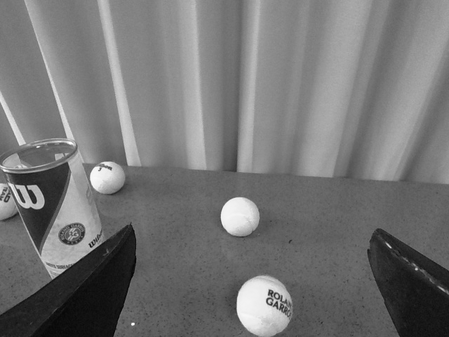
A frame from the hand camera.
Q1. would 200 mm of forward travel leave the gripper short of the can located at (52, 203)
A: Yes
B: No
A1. B

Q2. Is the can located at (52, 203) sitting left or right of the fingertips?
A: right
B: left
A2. B

